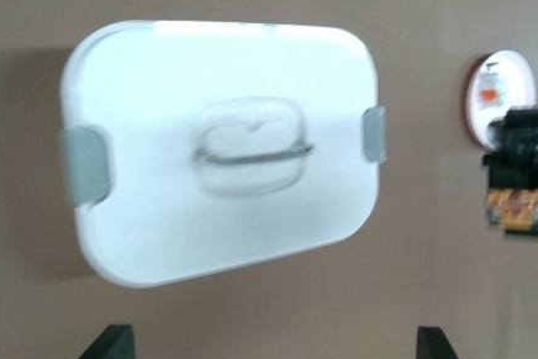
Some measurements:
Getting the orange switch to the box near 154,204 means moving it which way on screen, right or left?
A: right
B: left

B

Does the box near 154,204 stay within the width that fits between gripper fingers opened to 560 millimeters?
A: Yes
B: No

A

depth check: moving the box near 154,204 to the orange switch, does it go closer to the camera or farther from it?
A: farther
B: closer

B

